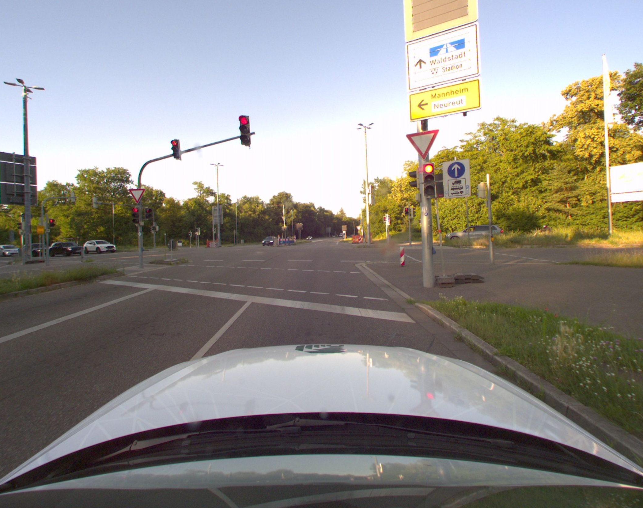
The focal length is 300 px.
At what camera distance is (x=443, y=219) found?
4404cm

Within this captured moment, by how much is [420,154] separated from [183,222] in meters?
69.5

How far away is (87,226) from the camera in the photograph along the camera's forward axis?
215ft

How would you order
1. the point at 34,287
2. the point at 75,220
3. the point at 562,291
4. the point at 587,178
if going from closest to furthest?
the point at 562,291 → the point at 34,287 → the point at 587,178 → the point at 75,220

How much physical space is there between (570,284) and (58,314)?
11.2m

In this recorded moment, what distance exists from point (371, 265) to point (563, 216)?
35.2 m

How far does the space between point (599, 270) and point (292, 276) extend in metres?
9.27

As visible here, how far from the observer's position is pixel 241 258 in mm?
19207

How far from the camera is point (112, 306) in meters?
6.57

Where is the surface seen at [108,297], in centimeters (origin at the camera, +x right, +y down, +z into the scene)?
(-554, 111, 771)

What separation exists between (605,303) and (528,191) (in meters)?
46.6

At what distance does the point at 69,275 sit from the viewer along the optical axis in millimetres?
9823

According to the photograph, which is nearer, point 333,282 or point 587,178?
point 333,282

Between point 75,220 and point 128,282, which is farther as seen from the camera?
point 75,220

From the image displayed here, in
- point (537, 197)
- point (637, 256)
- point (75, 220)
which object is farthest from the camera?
point (75, 220)

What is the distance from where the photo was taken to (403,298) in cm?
671

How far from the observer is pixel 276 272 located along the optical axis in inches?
451

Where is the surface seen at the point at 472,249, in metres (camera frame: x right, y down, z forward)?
(9.28, -0.31, 18.49)

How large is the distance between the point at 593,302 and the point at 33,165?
35794 millimetres

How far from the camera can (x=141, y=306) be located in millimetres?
6486

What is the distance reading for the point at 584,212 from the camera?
116 feet

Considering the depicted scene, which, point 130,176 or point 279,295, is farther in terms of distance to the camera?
point 130,176

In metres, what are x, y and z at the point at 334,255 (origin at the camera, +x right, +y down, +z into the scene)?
(0.74, 0.10, 18.10)
